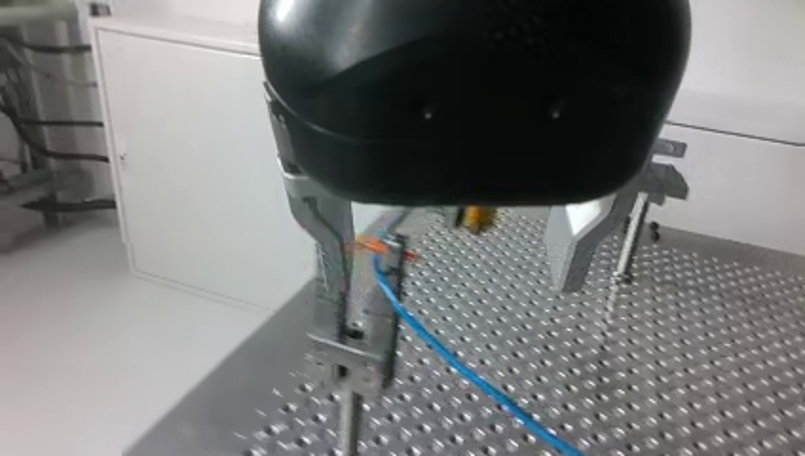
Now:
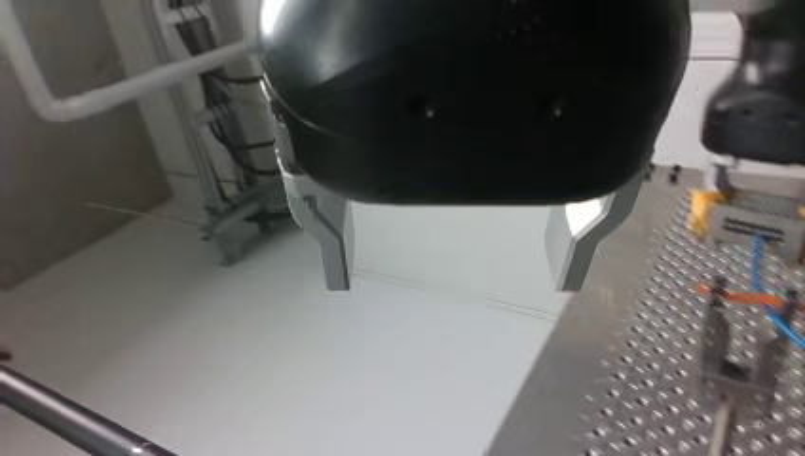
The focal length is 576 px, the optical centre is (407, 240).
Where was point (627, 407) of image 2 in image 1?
[316, 403]
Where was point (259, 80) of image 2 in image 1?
[64, 52]
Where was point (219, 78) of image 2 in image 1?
[10, 41]
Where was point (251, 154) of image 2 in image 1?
[43, 133]
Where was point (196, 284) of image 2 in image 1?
out of view
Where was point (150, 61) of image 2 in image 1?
out of view
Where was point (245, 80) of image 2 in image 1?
[47, 49]
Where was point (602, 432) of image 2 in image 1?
[276, 429]
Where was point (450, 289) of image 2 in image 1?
[255, 303]
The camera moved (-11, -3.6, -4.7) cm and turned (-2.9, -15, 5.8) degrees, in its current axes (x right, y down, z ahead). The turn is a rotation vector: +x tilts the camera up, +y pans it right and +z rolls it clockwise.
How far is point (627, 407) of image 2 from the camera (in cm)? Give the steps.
Match in image 1: (316, 403)
Lens distortion: small
Without the rotation = (316, 403) rotated by (2.9, 15, -5.8) degrees = (483, 372)
Parallax in x = 483 - 627 = -144 px
Pixels from centre = 483 - 407 = 76 px
Depth = (focal length * move right - pixels from centre * move ahead) / parallax = (576 * (-11) - 76 * (-4.7)) / (-144) = (-6336 - (-357.2)) / (-144) = -5978.8 / (-144) = 41.5 cm
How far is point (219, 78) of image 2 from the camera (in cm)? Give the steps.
Match in image 1: (10, 41)
Lens distortion: small
Without the rotation = (10, 41) rotated by (2.9, 15, -5.8) degrees = (181, 66)
Parallax in x = 181 - 219 = -38 px
Pixels from centre = 181 - 407 = -226 px
Depth = (focal length * move right - pixels from centre * move ahead) / parallax = (576 * (-11) - (-226) * (-4.7)) / (-38) = (-6336 - 1062.2) / (-38) = -7398.2 / (-38) = 194.7 cm
